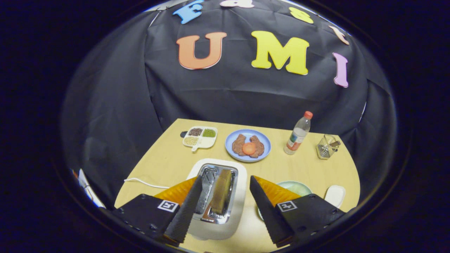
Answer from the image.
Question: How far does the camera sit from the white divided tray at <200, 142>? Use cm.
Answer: 49.5

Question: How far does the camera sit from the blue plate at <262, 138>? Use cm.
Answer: 53.3

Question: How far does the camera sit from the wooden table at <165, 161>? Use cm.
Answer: 39.7

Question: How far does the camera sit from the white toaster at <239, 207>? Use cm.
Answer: 14.8

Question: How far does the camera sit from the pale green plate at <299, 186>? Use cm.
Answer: 28.3

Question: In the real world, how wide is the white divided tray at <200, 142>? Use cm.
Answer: 15.8

